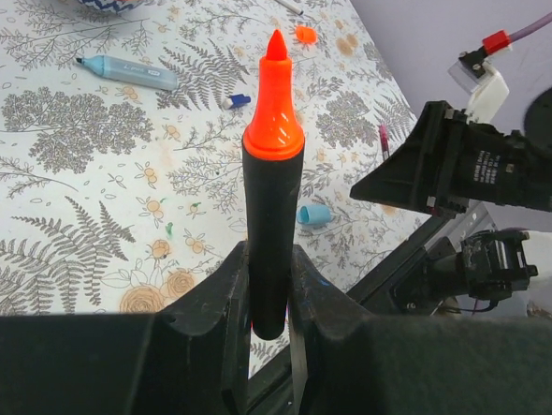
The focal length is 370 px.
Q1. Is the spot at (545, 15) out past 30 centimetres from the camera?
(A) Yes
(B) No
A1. A

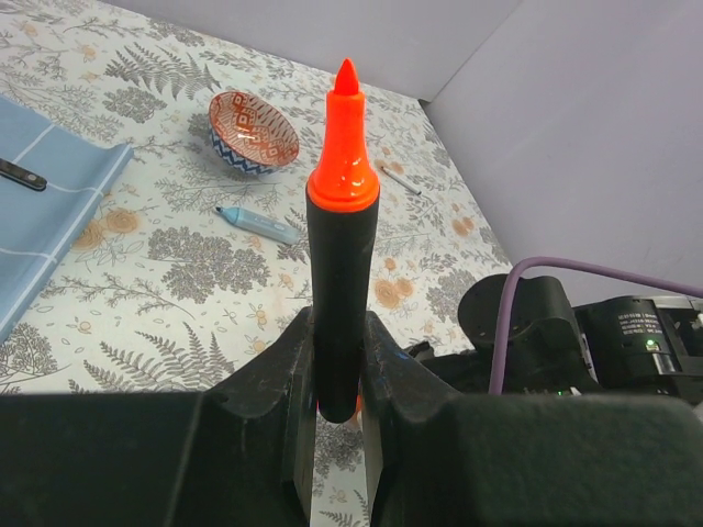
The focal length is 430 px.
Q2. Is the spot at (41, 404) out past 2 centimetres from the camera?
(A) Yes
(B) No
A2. A

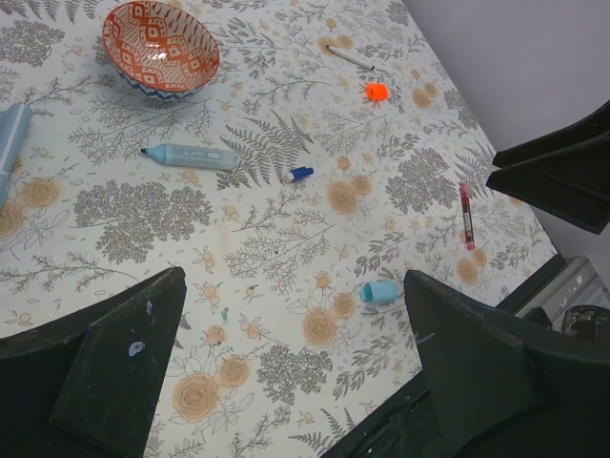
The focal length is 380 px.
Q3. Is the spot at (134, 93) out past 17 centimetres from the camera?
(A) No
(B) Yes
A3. B

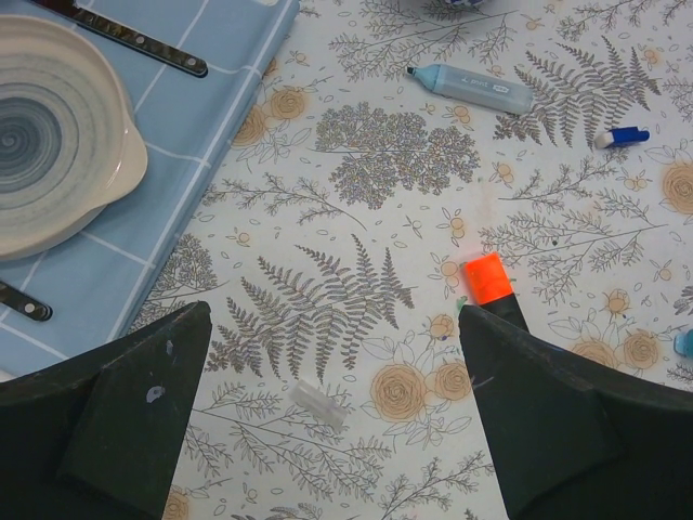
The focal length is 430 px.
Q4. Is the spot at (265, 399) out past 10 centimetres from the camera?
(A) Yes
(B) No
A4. A

